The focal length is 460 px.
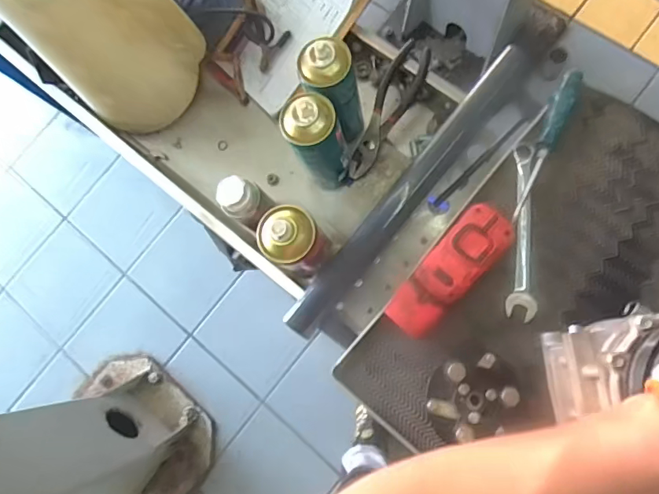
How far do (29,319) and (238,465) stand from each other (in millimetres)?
859

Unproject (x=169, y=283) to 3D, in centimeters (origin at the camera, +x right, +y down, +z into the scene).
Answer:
(-47.5, 10.7, 139.3)

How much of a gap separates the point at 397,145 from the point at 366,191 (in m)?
0.092

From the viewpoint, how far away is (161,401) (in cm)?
134.9

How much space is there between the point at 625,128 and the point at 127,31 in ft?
1.935

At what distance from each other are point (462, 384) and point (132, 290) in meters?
1.226

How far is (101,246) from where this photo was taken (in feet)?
4.962

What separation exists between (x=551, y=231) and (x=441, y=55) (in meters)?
1.106

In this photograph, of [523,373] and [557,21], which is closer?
[523,373]

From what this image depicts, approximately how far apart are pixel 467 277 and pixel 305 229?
178 millimetres

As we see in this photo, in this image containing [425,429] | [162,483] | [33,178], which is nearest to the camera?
[425,429]

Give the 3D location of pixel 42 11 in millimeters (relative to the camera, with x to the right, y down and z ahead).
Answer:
(-303, -250, 502)

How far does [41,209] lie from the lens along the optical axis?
1.865 metres

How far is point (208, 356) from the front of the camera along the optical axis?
1369 millimetres

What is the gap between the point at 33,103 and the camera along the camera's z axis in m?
1.762

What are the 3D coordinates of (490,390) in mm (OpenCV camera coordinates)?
(167, 148, 471)

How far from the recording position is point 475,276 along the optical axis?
0.484m

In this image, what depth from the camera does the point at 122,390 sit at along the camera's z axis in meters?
1.318

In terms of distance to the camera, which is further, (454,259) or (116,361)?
(116,361)

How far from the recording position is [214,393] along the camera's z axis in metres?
1.353

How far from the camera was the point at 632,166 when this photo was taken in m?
0.500

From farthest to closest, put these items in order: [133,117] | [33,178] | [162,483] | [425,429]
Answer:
[33,178] > [162,483] > [133,117] > [425,429]

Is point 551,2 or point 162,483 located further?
point 551,2
